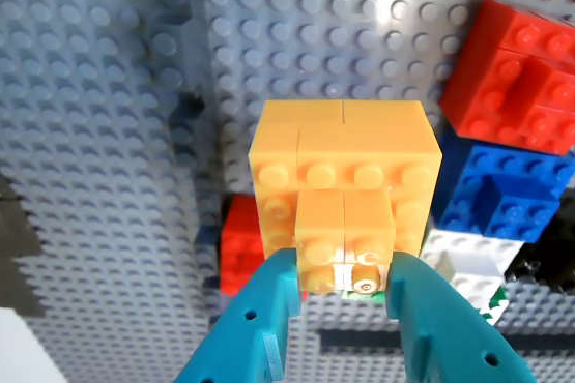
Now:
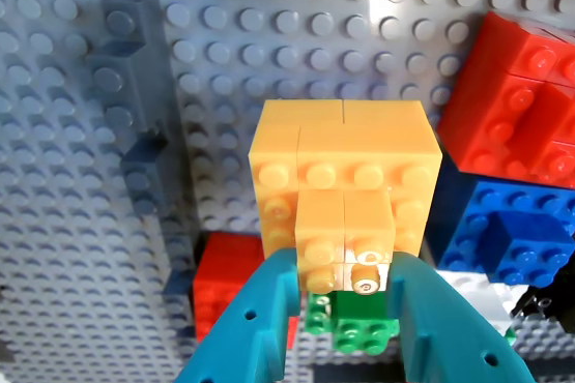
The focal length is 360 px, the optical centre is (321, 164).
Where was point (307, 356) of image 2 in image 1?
[315, 320]
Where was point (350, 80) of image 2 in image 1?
[364, 56]
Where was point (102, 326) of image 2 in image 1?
[129, 283]
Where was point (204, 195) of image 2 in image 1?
[231, 159]
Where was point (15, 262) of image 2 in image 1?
[56, 217]
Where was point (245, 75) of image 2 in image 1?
[272, 49]
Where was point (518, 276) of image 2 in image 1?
[507, 231]
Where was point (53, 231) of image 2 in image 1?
[95, 188]
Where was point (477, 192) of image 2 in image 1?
[472, 155]
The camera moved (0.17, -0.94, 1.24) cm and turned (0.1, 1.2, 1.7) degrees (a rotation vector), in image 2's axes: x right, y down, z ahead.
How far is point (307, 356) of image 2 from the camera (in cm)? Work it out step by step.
Match in image 1: (315, 320)
Lens distortion: small
Without the rotation = (315, 320) rotated by (-0.1, -1.2, -1.7) degrees = (312, 321)
Disparity in y = 321 - 356 = -35 px
Pixels from centre = 321 - 164 = 157 px
Depth = (focal length * move down - pixels from centre * move ahead) / disparity = (360 * (-0.94) - 157 * 1.24) / (-35) = (-338.4 - 194.68) / (-35) = -533.08 / (-35) = 15.2 cm
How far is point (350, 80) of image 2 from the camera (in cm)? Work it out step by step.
Match in image 1: (364, 56)
Lens distortion: small
Without the rotation = (364, 56) rotated by (-0.1, -1.2, -1.7) degrees = (353, 56)
Disparity in y = 56 - 80 = -24 px
Pixels from centre = 56 - 164 = -108 px
Depth = (focal length * move down - pixels from centre * move ahead) / disparity = (360 * (-0.94) - (-108) * 1.24) / (-24) = (-338.4 - (-133.92)) / (-24) = -204.48 / (-24) = 8.5 cm
